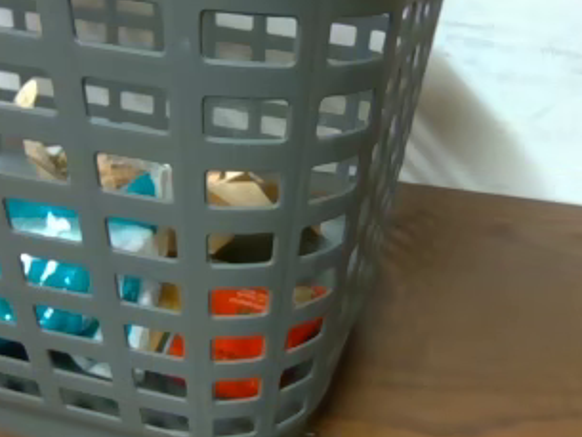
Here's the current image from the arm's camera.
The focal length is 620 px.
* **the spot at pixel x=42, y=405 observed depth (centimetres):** 28.6
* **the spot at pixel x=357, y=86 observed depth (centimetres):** 19.2
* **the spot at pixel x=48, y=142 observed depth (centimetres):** 20.3
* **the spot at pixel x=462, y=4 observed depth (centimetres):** 50.8
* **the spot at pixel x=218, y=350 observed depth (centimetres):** 24.5
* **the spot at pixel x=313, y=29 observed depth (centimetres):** 17.3
